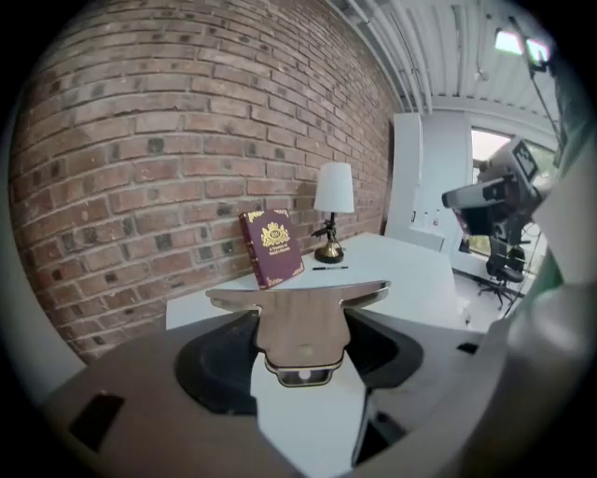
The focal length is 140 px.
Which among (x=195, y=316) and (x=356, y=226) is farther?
(x=356, y=226)

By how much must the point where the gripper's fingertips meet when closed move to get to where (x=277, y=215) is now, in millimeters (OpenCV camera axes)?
(-81, -132, 330)

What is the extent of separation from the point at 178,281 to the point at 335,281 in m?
0.476

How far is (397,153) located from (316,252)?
1.308m

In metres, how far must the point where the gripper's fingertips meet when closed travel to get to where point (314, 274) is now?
0.382

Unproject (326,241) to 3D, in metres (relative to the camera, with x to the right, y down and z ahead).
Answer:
(0.145, 0.007, 0.758)

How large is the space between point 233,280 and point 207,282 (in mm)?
83

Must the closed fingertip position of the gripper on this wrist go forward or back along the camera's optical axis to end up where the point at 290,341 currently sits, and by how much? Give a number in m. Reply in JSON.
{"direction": "back", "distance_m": 0.041}

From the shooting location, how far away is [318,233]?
0.587 metres

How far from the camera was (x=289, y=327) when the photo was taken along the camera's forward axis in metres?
0.077

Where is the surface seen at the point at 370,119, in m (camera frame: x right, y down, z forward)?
(0.523, -0.893, 0.794)

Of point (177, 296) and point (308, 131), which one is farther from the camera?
point (308, 131)

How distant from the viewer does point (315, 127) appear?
1.637 ft

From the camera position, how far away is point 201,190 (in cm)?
31.1

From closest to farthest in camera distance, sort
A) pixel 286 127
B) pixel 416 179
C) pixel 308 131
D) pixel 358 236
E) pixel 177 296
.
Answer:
pixel 177 296 → pixel 286 127 → pixel 308 131 → pixel 358 236 → pixel 416 179

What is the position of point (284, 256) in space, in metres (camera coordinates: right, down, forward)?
(-0.048, 0.050, 0.431)

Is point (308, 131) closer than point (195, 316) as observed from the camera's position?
No

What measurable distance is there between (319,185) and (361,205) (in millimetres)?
599

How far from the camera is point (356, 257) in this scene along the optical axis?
0.620 metres

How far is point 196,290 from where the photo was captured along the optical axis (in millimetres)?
355

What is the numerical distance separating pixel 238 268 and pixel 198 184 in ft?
0.922

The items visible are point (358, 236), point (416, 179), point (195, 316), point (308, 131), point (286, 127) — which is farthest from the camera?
point (416, 179)

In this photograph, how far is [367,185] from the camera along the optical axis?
0.967m

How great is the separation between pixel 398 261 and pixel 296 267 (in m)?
0.486

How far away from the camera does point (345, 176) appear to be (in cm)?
46.8

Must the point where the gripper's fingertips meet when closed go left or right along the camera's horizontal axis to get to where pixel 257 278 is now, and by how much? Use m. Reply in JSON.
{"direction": "left", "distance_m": 0.127}

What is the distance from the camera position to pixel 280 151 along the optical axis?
1.417 feet
